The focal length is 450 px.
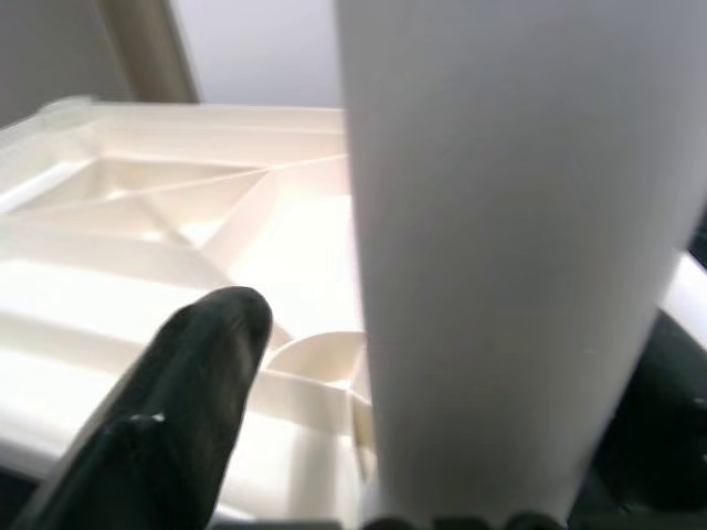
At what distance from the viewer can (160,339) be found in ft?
0.235

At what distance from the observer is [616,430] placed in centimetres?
6.2

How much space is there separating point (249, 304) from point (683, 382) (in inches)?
2.79

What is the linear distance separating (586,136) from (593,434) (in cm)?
4.3

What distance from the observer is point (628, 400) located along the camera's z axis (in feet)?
0.202

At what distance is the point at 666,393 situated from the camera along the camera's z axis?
0.191 feet

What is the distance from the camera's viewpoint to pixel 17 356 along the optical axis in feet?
0.594

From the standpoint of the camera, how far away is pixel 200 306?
3.24 inches

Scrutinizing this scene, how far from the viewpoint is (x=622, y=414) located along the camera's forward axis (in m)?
0.062

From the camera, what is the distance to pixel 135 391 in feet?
0.198

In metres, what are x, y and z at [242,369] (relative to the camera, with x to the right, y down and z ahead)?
(-0.020, 0.019, 0.079)

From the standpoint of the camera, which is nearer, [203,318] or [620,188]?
[620,188]

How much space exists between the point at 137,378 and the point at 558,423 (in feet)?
0.193

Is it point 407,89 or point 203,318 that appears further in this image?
point 203,318

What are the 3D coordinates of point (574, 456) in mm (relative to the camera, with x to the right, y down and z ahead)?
(32, 29, 65)

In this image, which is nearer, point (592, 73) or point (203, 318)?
point (592, 73)

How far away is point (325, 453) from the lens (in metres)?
0.133

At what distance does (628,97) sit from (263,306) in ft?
0.240

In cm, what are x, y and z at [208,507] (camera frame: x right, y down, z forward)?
(-2.2, 3.7, 6.7)
